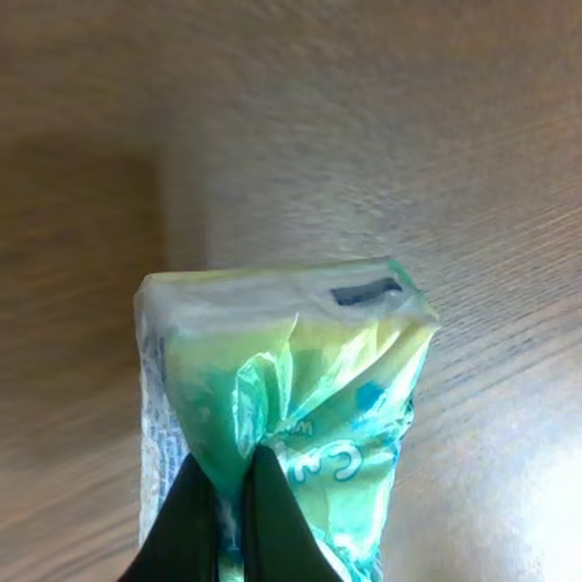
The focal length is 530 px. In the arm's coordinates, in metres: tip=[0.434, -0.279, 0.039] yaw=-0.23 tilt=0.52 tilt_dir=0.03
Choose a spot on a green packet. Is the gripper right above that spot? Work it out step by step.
Green packet: at (283, 348)
Spot straight below the gripper: (146, 373)
Error right in the image ≈ 0.006 m
Error up in the image ≈ 0.027 m
Image right, in the arm's axes = (cos(yaw), sin(yaw)) = (cos(-0.23), sin(-0.23)) = (0.974, -0.228)
Image up, in the arm's axes = (-sin(yaw), cos(yaw)) = (0.228, 0.974)
Move = error right × image right + error up × image up = 0.006 × (0.974, -0.228) + 0.027 × (0.228, 0.974) = (0.012, 0.025) m
New position = tip + move = (0.434, -0.279) + (0.012, 0.025) = (0.446, -0.254) m
Length of the move = √(0.012² + 0.025²) = 0.028 m
Lined up (within 0.02 m)? 0.028 ≥ 0.02, so no
